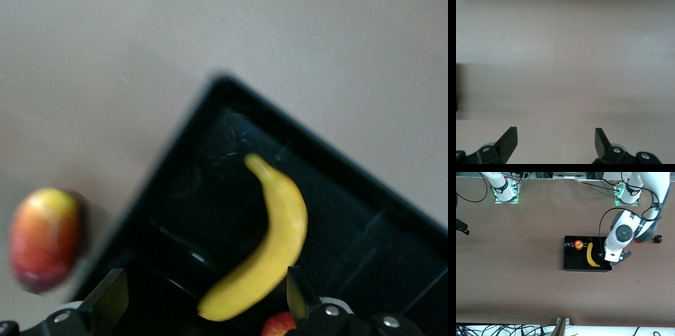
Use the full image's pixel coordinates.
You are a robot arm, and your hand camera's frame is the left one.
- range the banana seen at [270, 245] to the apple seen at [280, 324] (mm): 106
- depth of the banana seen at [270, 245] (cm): 27.5
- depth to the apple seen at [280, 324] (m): 0.306
